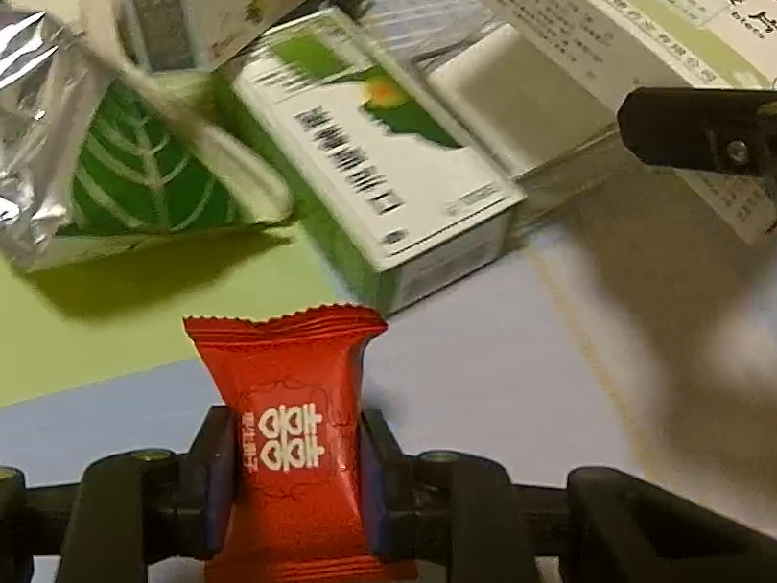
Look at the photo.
### Would the smaller box at column 399, row 195 go between two walls 4 centimeters apart?
no

### I want to know how far the smaller box at column 399, row 195 is from the camera.
21.3 centimeters

### what depth is the green leaf at column 138, row 181 at
21.3 centimeters

### How far is the red candy packet at column 287, row 376 from where the picture was taken?
14.4 centimeters

